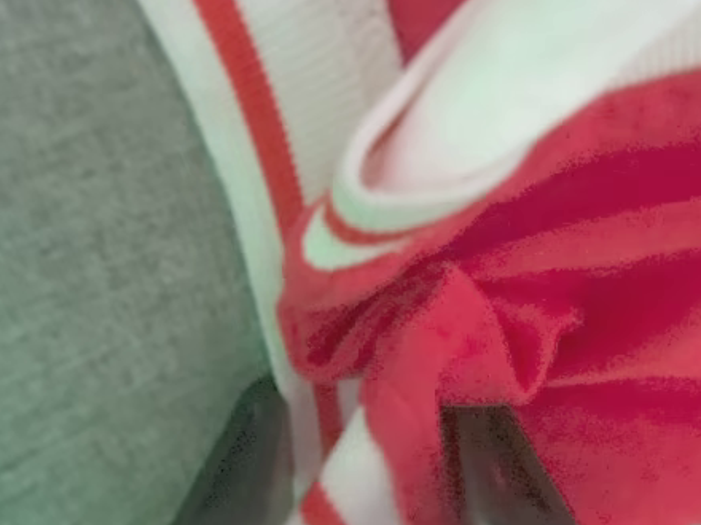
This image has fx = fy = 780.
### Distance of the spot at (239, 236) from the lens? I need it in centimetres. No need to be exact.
Depth: 7 cm.

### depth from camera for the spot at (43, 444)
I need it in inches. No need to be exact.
The camera is 3 in from the spot at (43, 444).

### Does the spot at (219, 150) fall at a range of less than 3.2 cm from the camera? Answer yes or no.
no

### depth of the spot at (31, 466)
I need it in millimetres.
That's 70 mm.

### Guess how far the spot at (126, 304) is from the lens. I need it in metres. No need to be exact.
The spot at (126, 304) sits about 0.07 m away.

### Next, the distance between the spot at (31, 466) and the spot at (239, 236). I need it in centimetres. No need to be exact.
Roughly 3 cm in a straight line.

